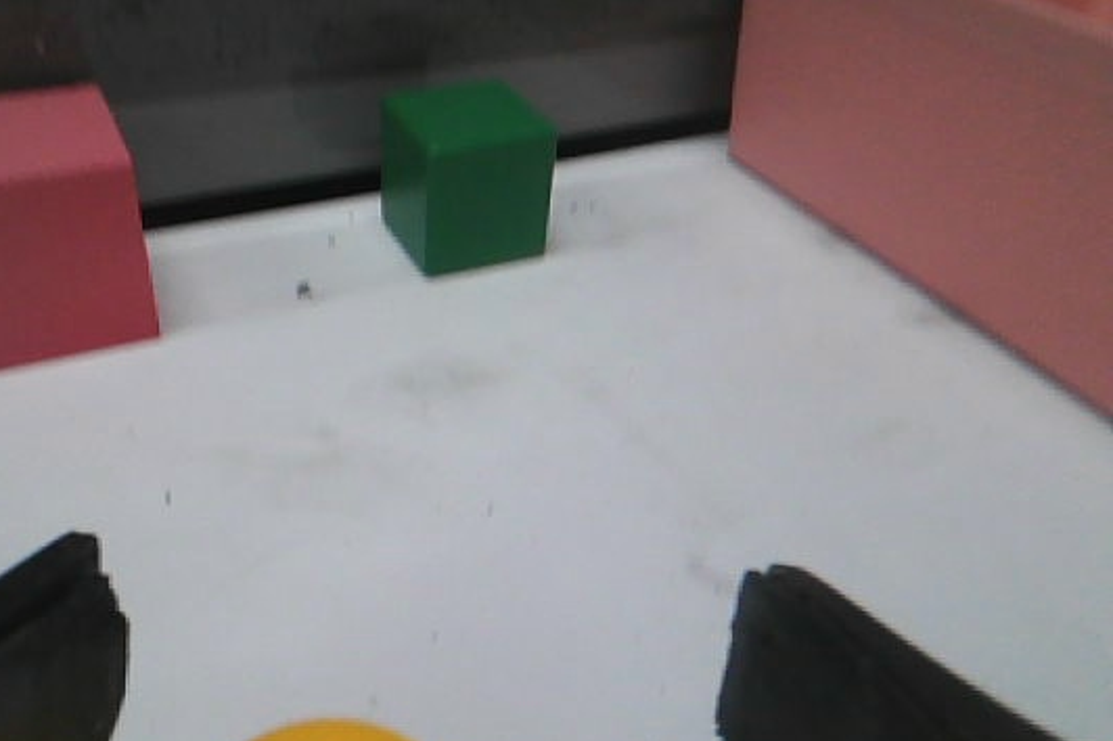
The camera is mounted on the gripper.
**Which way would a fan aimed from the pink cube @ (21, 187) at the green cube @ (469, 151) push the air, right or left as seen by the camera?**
right

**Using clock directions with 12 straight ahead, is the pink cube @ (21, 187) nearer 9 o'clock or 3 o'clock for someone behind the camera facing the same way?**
9 o'clock

